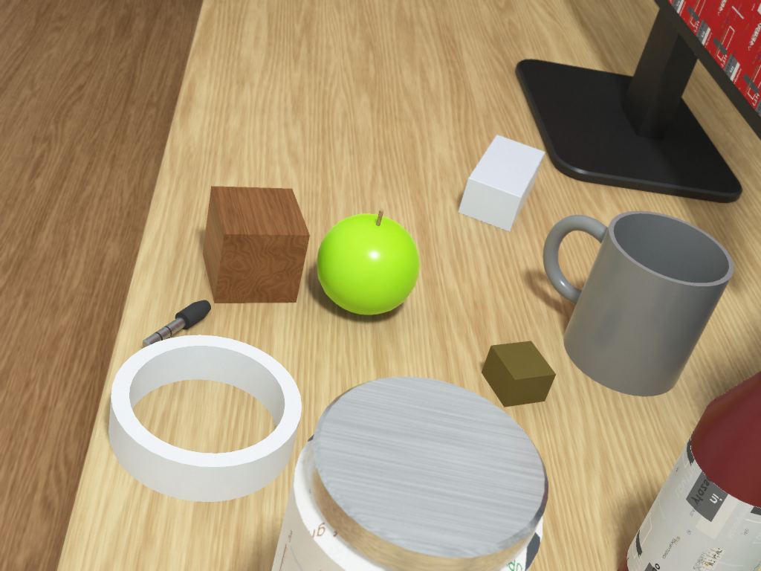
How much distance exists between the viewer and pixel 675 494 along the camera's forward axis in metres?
0.436

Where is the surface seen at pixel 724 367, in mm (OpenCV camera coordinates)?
(222, 53, 645)

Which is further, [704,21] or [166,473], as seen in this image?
[704,21]

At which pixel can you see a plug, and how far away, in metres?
(180, 321), 0.556 metres

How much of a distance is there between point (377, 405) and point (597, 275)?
27.4 cm

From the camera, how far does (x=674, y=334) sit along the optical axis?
575mm

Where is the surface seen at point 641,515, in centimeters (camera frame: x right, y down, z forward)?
(13.7, 12.0, 52.3)

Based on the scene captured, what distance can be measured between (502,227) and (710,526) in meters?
0.339

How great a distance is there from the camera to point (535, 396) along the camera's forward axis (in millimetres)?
574

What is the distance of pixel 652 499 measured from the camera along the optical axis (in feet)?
1.751

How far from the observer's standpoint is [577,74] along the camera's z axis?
38.19 inches

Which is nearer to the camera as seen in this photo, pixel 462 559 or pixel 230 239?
pixel 462 559

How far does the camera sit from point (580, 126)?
875 mm

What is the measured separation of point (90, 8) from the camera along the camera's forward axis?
2.879 meters

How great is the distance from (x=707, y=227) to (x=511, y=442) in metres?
0.501

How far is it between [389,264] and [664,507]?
0.690 feet

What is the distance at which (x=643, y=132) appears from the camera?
0.882 meters

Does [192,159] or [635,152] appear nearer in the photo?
[192,159]
